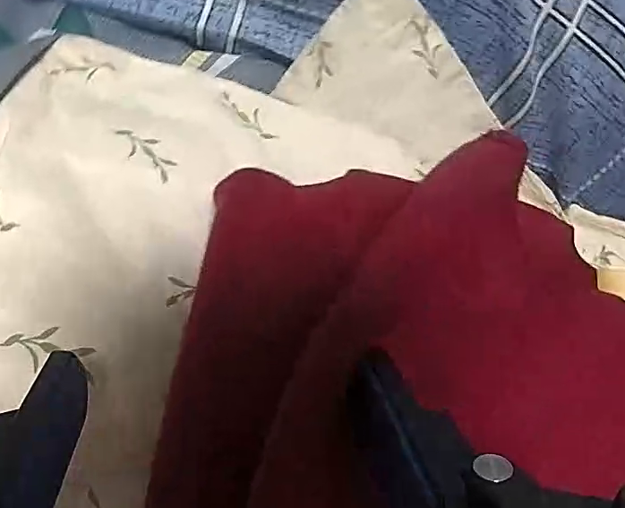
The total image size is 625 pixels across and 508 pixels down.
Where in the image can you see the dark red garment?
[521, 354]

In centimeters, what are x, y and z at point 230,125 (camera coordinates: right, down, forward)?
(-2.9, -4.6, 19.5)

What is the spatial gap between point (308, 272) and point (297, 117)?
3.43 inches

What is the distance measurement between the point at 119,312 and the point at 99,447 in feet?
0.125

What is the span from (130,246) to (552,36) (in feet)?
0.645

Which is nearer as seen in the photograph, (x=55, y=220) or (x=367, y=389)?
(x=367, y=389)

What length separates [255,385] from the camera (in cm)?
12.4

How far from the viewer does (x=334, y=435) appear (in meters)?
0.114

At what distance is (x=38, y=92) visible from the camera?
0.173 metres

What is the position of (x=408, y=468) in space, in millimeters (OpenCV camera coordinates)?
(17, 35, 86)

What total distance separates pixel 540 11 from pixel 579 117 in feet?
0.183

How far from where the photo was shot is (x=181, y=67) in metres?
0.204

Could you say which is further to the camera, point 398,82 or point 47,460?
point 398,82

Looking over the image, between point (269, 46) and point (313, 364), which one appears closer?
point (313, 364)

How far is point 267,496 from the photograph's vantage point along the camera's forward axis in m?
0.105

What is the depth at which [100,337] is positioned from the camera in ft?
0.438

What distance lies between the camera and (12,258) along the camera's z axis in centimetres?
13.7

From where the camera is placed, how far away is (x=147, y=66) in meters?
0.200
